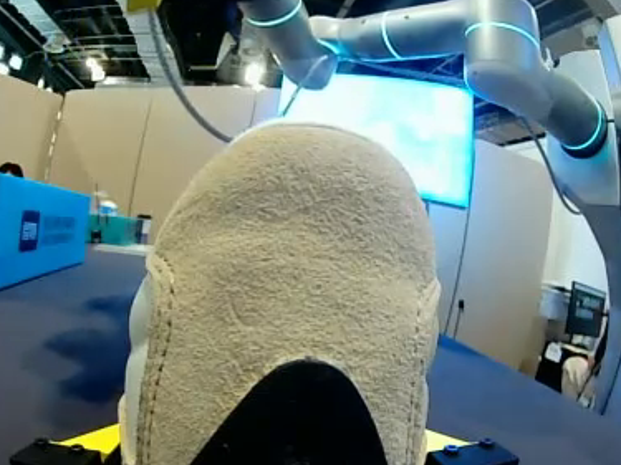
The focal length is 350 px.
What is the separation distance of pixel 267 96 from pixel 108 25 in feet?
10.495

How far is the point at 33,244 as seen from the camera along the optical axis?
0.380 m

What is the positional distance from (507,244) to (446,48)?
89.99 inches

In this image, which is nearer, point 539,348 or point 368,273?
point 368,273

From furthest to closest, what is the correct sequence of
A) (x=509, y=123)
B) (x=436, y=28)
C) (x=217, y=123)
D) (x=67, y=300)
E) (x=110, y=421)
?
(x=509, y=123) > (x=217, y=123) > (x=436, y=28) > (x=67, y=300) > (x=110, y=421)

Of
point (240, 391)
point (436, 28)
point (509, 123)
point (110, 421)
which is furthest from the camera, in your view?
point (509, 123)

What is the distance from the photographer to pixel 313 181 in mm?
82

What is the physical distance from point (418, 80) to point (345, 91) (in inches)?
15.89

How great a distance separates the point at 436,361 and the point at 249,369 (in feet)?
1.161

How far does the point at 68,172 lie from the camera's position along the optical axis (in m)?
2.227

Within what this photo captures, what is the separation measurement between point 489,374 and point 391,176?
0.351 meters

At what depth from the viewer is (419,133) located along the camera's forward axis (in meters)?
1.690

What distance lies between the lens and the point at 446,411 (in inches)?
8.94

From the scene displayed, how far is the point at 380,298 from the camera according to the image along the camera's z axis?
77 millimetres

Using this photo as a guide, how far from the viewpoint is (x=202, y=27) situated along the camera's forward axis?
398.1 centimetres

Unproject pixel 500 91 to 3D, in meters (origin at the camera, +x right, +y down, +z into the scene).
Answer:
(0.277, -0.212, 0.425)

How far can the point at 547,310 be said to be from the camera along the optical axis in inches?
93.08

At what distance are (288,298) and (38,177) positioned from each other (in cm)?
299.9

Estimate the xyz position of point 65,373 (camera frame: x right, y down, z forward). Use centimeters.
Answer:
(-15.5, 8.5, 16.9)

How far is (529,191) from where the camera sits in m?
2.376

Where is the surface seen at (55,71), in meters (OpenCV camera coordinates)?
(-3.824, -2.782, 4.037)

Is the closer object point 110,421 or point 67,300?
point 110,421

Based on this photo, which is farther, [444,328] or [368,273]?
[444,328]
